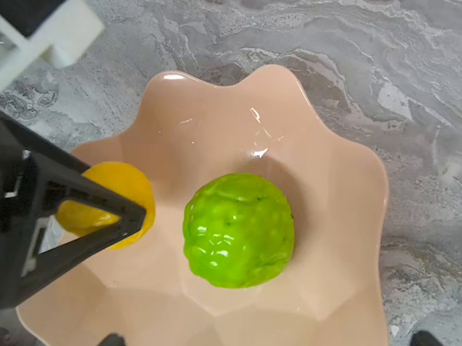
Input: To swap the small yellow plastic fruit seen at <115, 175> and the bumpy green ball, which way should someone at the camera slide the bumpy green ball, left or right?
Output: left
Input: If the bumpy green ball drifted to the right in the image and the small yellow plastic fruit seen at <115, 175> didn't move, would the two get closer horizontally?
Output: no
